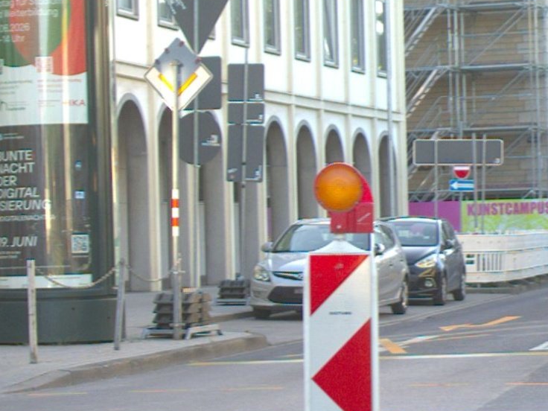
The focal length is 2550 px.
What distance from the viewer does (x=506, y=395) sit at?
1844 cm

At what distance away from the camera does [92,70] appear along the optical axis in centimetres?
2671

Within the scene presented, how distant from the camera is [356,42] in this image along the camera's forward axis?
6383 centimetres

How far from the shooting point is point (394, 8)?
66907 millimetres

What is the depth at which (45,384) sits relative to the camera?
69.7 ft

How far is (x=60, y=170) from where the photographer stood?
26633 millimetres

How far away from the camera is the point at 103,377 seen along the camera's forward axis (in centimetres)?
2210

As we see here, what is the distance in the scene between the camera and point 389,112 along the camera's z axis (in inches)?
2606

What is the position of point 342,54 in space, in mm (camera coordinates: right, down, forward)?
(1671, -3639, 62005)

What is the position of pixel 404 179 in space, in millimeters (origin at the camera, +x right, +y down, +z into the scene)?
(3564, -708, 69537)

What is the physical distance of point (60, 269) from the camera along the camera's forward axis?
26607 mm
